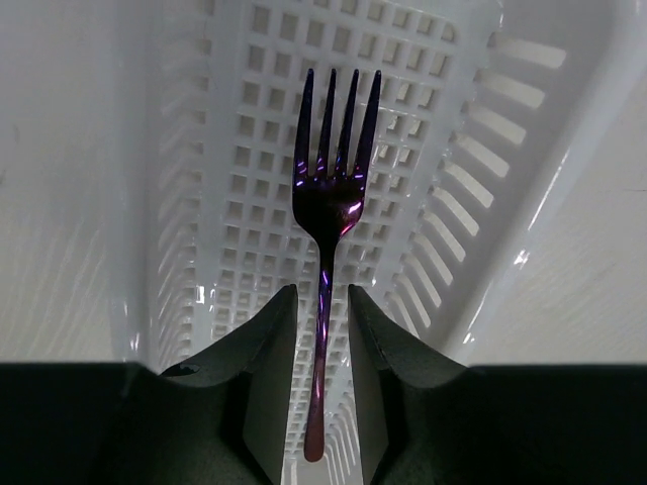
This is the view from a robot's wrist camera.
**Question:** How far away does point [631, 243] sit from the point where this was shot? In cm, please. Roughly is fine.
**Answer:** 16 cm from the camera.

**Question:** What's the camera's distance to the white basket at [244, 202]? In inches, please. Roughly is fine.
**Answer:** Close to 5 in.

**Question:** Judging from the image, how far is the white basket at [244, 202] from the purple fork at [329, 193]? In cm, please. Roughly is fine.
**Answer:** The distance is about 3 cm.

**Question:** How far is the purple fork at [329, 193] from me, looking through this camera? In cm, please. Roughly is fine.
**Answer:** The depth is 13 cm.

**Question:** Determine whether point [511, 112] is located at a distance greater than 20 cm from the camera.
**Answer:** No.

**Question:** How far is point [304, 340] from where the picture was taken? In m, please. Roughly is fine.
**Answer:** I'd estimate 0.17 m.

